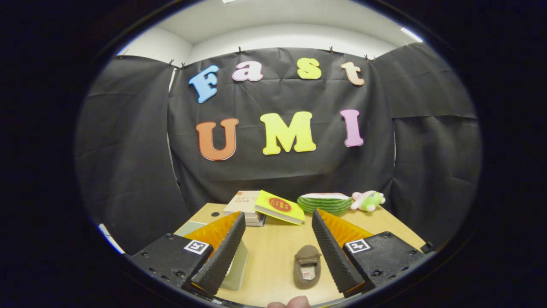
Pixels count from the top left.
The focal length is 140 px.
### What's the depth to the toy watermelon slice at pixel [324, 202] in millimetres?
about 612 mm

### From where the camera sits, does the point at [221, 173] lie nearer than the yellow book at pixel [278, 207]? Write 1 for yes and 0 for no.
0

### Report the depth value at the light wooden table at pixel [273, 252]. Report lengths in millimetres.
about 415 mm

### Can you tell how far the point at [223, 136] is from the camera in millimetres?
about 874 mm

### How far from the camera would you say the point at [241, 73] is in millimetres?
about 788 mm

